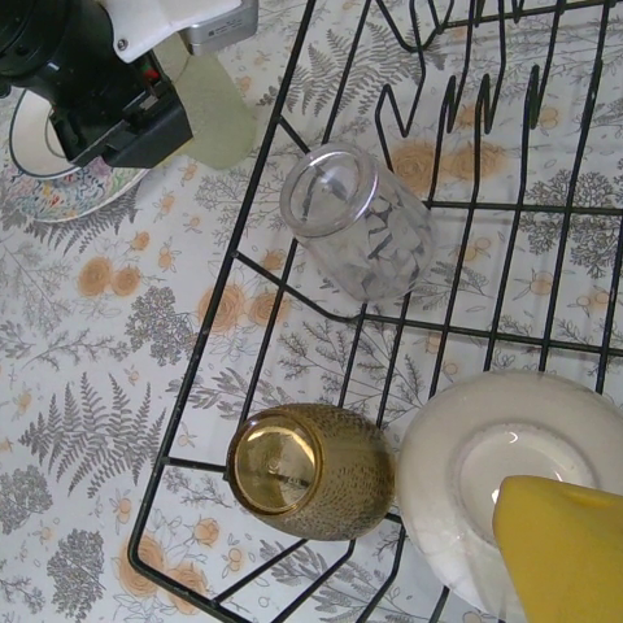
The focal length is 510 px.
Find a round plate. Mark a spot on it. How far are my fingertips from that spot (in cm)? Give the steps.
Where the fingertips would meet: pixel (243, 504), depth ~ 9.3 cm
Round plate: pixel (500, 425), depth ~ 20.3 cm
Ahead = object depth - fingertip depth = 20.3 - 9.3 = 11.0 cm
Right of the fingertips ~ 10.5 cm
Down from the fingertips ~ 1.0 cm
Distance = sqrt(ahead**2 + right**2 + down**2) = sqrt(11.0**2 + 10.5**2 + 1.0**2) = 15.2 cm
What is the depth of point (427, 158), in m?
0.36
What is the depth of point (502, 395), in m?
0.21
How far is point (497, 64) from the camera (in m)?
0.36
